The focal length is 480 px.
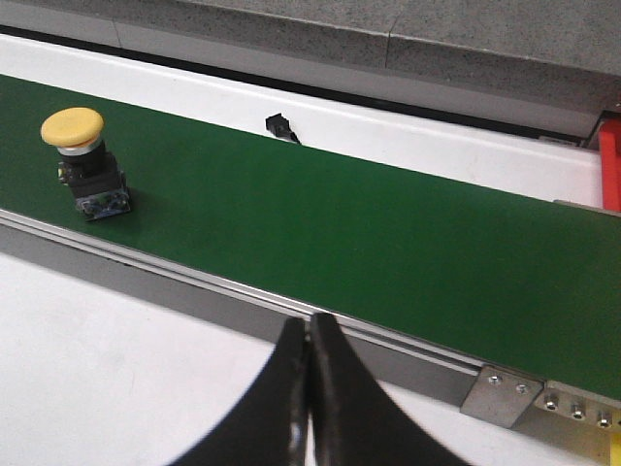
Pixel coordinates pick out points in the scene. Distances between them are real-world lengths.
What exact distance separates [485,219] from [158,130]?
284mm

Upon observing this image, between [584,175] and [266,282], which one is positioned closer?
[266,282]

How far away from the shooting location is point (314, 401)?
9.2cm

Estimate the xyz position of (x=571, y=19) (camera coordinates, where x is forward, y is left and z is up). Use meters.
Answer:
(0.509, -0.278, 0.213)

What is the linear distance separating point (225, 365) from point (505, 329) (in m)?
0.194

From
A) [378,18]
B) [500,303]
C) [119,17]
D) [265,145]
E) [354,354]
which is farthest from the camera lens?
[119,17]

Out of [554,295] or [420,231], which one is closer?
[554,295]

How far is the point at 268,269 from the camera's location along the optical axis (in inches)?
12.73

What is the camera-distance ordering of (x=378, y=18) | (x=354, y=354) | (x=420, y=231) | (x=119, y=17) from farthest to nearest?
(x=119, y=17), (x=378, y=18), (x=420, y=231), (x=354, y=354)

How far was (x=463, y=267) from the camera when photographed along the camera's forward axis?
323 mm

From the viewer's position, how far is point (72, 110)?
312mm

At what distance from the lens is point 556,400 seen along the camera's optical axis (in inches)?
10.71

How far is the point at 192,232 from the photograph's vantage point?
0.345m

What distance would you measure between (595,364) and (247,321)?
225 millimetres

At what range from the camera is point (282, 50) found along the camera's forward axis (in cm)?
55.2

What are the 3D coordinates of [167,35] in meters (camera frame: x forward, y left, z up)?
(0.602, 0.176, 0.233)

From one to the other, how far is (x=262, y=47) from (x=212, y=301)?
332mm

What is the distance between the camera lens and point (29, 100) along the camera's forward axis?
46.0 centimetres

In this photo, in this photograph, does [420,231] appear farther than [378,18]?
No

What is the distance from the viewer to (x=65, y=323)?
376mm

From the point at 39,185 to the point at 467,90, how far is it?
0.422m

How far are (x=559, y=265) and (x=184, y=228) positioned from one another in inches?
10.27

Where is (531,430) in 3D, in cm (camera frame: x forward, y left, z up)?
(32.0, -14.8, -13.8)
